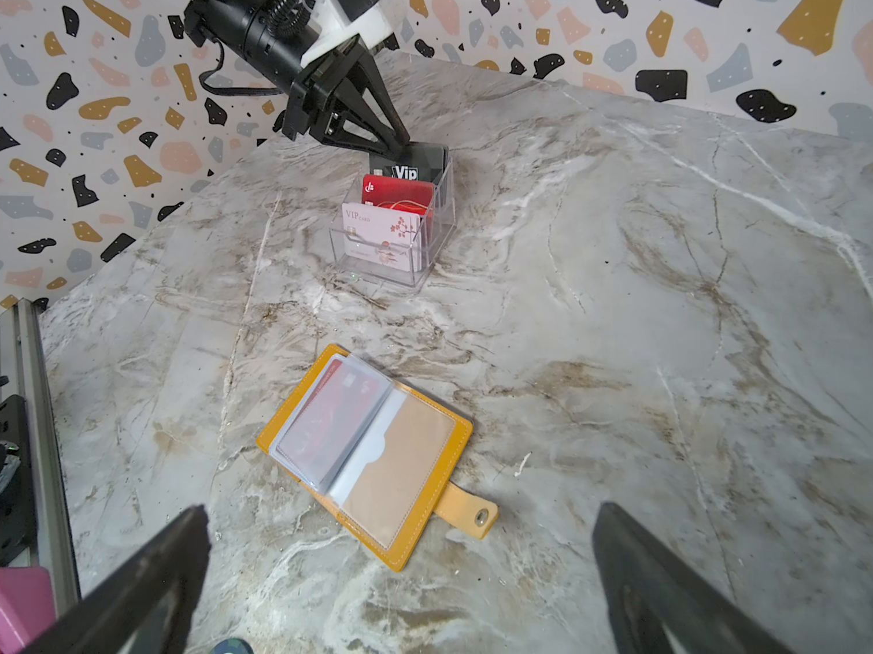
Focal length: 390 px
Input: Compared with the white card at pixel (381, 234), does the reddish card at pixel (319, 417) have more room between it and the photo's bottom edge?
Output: No.
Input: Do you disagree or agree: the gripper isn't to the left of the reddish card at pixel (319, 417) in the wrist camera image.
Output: Agree.
